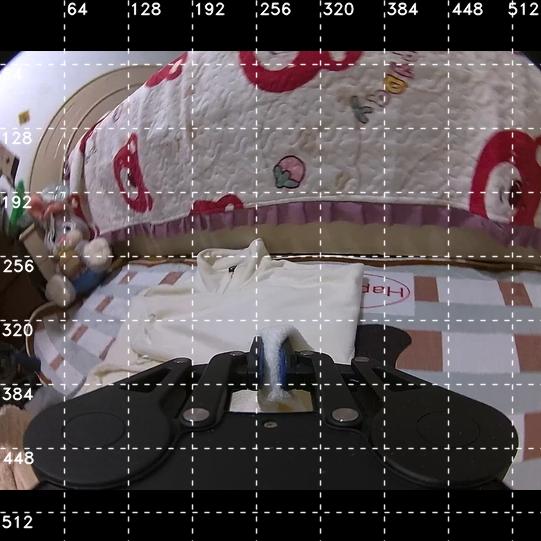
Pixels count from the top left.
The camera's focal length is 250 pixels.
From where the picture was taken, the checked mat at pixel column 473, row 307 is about 30.6 cm away.
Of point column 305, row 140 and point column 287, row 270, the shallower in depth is point column 305, row 140.
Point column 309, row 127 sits 37.2 cm from the camera.
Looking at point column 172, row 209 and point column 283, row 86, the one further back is point column 172, row 209.
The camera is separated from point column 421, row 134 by 29.3 cm.
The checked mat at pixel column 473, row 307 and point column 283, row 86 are 49.2 cm apart.
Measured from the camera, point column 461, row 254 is 38.5 cm away.
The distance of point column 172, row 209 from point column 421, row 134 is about 60.8 cm.
